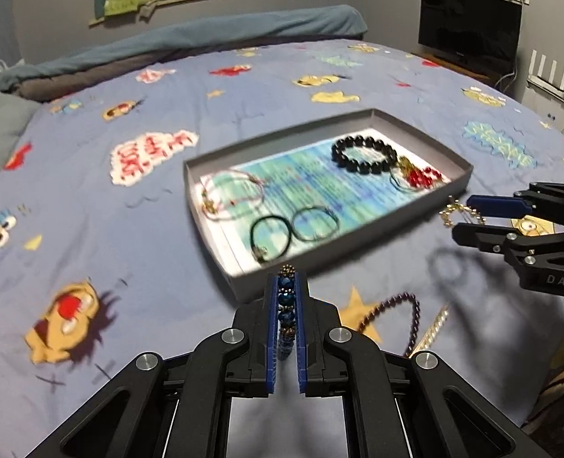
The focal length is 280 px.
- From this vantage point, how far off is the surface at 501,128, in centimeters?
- 41.4 centimeters.
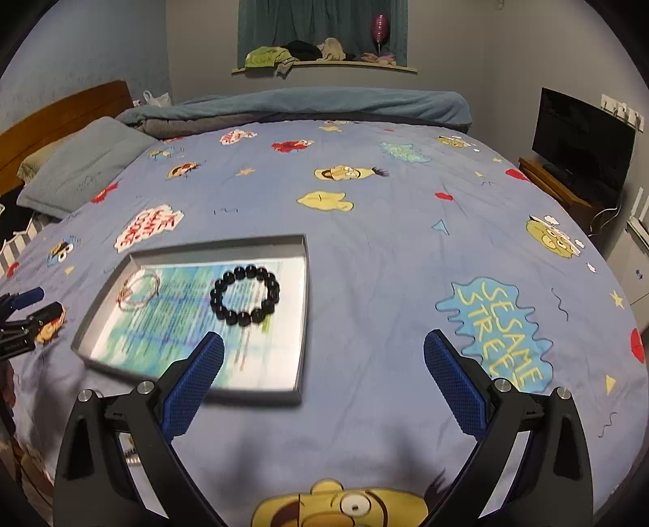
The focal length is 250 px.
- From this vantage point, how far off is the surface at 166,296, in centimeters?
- 28.2 centimeters.
